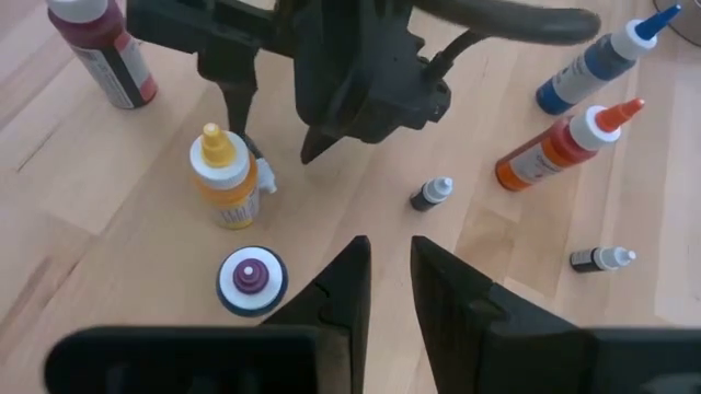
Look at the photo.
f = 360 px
Is the sign of range_to(the small dark bottle at <434, 192>) minus range_to(the cap at <220, 160>) positive or negative?
positive
If a cord tied at the lens exactly reached the cap at <220, 160>, would it be too short for the small dark bottle at <434, 192>?
yes
Does the cap at <220, 160> fall inside the right half of the frame?
no
To slide the cap at <220, 160> away from the small dark bottle at <434, 192>, which way should I push it, right or left, from the camera's view?
left
